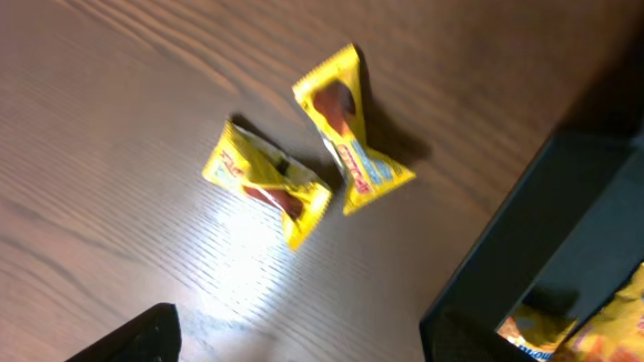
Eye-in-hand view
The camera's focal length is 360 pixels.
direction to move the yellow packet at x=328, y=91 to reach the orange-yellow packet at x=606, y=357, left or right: right
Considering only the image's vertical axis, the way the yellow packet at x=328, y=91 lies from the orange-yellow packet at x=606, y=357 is up.
